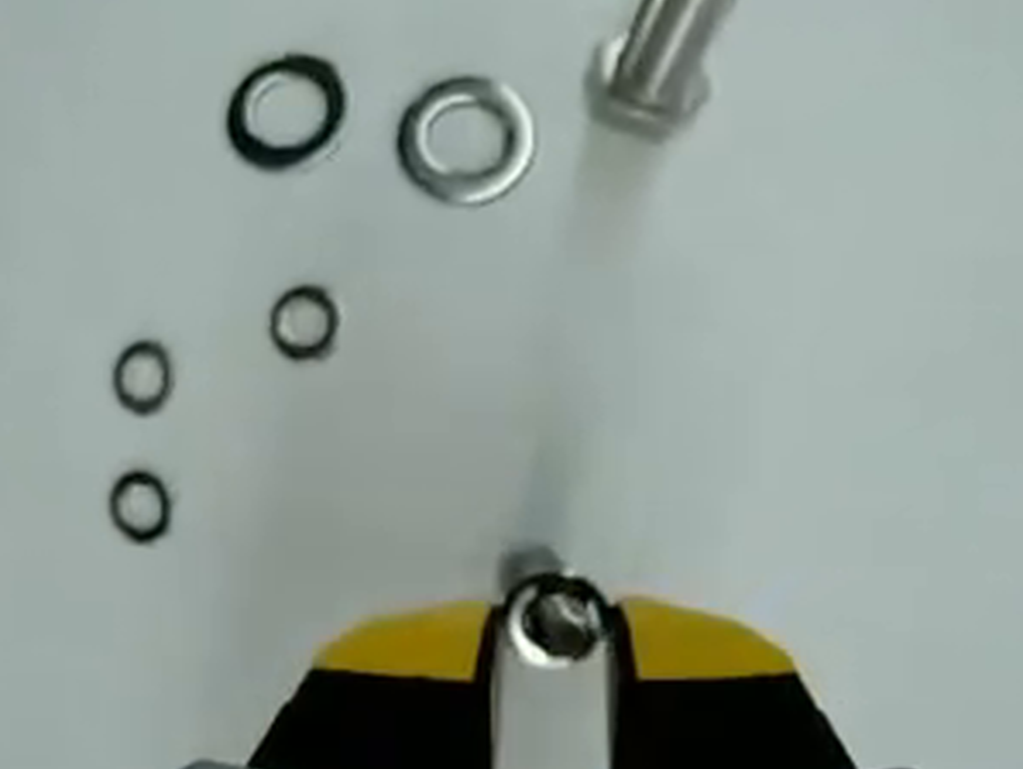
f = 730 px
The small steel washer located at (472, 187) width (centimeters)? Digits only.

3.5

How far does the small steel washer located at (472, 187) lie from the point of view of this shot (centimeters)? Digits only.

18.5

